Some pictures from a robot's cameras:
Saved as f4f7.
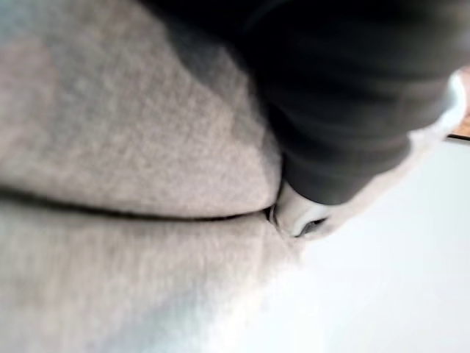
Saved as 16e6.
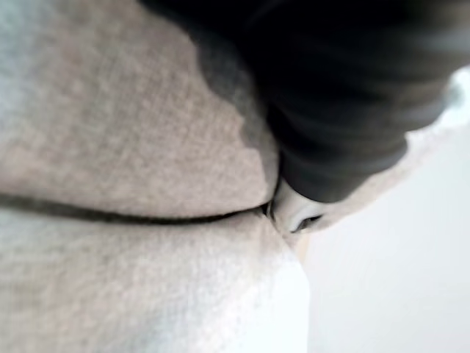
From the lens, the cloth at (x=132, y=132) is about 5.6 cm away.
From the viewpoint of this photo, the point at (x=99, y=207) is 6.2 cm away.
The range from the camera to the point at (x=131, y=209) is 6.6 cm.
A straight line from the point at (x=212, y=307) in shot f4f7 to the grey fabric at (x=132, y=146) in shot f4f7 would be 5.8 cm long.
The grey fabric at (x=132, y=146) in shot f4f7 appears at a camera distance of 5.8 cm.
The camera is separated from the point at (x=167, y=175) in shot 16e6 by 6.4 cm.
